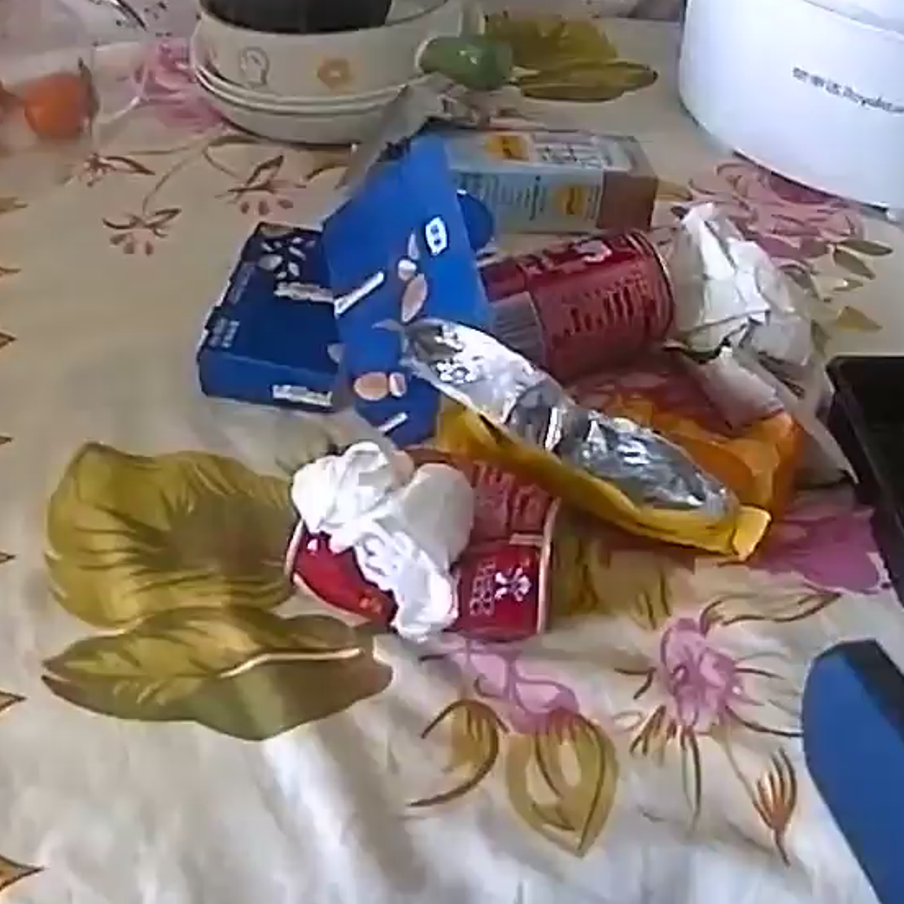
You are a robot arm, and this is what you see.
width (the torn blue snack box at pixel [267, 346]): 0.048 metres.
nearer item, the red can at pixel [577, 308] vs the silver foil wrapper at pixel [459, 361]: The silver foil wrapper.
